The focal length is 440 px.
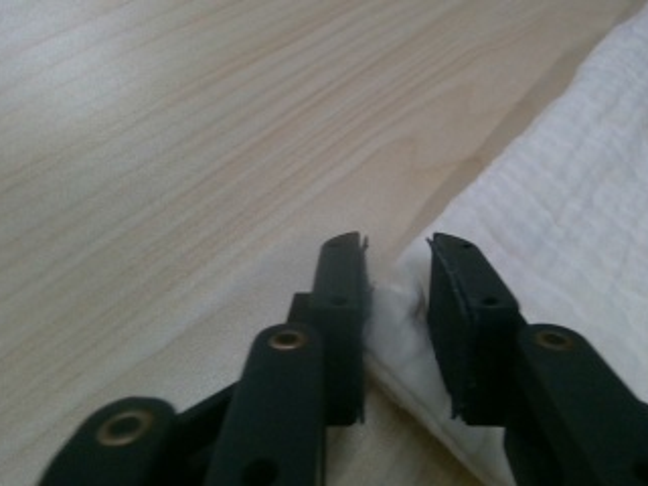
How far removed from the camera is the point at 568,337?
2.62 inches

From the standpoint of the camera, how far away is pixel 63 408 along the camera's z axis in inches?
3.74

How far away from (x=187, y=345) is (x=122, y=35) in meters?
0.113

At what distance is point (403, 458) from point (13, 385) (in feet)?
0.276

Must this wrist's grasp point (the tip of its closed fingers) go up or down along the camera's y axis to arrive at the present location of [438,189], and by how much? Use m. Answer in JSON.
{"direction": "up", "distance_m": 0.024}

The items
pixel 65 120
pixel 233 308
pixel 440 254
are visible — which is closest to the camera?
pixel 440 254

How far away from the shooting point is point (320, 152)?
138 millimetres

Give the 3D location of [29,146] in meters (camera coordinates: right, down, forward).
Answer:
(-0.081, -0.027, 0.127)

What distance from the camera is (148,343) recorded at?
0.339 ft

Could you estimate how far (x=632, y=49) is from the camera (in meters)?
0.181

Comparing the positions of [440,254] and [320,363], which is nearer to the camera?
[320,363]

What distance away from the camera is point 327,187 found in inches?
5.17

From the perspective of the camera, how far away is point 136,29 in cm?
15.7

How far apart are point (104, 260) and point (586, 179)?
0.467 feet

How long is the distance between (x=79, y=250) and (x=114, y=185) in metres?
0.021

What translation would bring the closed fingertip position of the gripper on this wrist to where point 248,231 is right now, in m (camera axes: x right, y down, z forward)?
(-0.038, -0.011, 0.008)

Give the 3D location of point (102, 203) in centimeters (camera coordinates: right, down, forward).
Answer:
(-5.9, -1.0, 12.1)

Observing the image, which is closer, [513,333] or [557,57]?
[513,333]

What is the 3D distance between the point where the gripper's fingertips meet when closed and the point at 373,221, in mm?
20

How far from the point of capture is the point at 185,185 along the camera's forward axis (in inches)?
4.96

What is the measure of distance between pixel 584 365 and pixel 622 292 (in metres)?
0.064

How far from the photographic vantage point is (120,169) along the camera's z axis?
127 mm

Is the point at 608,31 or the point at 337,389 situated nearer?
the point at 337,389

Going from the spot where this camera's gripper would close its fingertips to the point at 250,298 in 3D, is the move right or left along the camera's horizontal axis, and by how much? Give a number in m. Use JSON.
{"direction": "left", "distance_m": 0.036}

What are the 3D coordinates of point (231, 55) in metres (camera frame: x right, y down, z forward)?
(-0.032, -0.065, 0.156)

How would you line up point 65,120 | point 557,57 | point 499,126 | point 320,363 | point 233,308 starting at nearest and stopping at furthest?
point 320,363
point 233,308
point 65,120
point 499,126
point 557,57

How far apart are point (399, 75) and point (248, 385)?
0.441 feet
